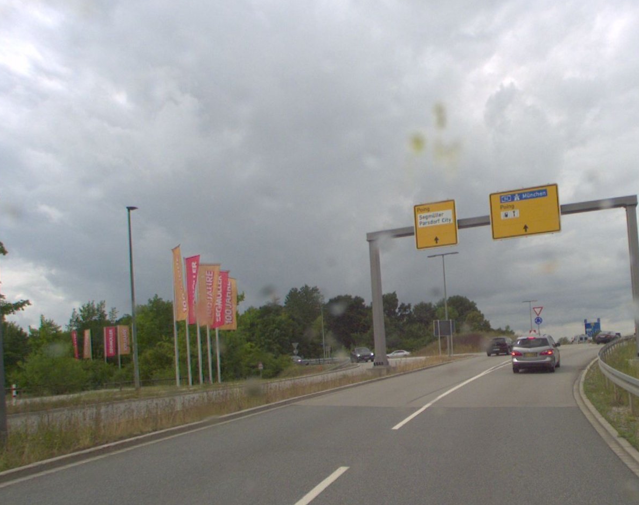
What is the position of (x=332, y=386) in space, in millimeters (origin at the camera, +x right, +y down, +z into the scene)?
(473, 4399, 17286)

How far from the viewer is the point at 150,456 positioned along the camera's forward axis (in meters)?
7.84

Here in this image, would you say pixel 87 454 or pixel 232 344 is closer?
pixel 87 454

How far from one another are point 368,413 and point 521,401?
3.93 metres

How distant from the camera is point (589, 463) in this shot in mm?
5744

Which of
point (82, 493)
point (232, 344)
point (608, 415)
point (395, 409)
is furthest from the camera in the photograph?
point (232, 344)

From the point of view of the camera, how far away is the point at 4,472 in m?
6.77

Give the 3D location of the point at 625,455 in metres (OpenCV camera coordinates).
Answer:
(4.13, 2.64, 6.11)

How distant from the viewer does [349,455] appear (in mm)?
7162

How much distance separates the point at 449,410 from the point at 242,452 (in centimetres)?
556

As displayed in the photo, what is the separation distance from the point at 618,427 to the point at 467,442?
2.80m

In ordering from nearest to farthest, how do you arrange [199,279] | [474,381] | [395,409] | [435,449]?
[435,449] → [395,409] → [474,381] → [199,279]

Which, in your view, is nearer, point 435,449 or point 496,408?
point 435,449

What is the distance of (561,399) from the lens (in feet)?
38.9

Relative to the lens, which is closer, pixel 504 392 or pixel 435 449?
pixel 435 449

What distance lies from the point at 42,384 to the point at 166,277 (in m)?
20.9

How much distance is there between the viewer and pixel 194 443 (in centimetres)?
873

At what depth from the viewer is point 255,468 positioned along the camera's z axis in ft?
21.7

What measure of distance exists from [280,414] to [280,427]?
2.03 meters

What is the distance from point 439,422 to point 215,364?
3644 cm

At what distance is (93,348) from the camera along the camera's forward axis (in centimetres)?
8242

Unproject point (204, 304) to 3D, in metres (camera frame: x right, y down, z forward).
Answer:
(-7.10, 3.45, 36.14)

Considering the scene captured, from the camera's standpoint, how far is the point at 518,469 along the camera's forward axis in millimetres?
5743
